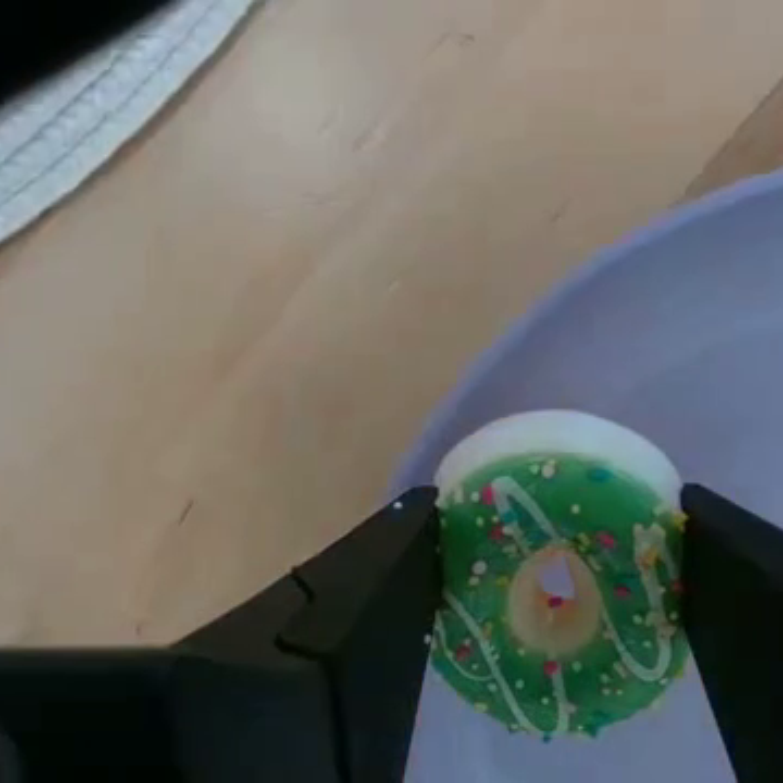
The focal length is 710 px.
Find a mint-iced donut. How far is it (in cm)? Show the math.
Pixel: (562, 651)
Endpoints: (560, 412), (560, 734)
Apparent size = 734 - 412 = 322 px
Physical size: about 4.4 cm
Distance from the camera = focal length * physical size / apparent size = 710 * 4.4 / 322 = 9.7 cm
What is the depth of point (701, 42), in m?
0.133
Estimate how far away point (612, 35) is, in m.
0.132
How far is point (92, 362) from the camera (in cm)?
13.4
